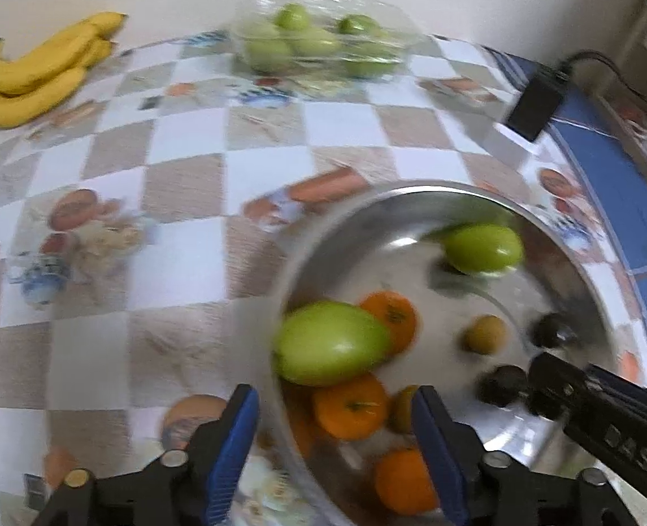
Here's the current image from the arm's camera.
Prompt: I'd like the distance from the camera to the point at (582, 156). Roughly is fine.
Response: 324 mm

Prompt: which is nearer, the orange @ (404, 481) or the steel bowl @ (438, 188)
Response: The orange

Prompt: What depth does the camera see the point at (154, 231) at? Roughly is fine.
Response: 221 mm

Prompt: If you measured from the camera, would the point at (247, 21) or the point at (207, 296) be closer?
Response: The point at (207, 296)

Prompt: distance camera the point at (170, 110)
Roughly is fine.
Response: 281 mm

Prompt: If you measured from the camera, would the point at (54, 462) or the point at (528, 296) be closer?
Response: The point at (54, 462)

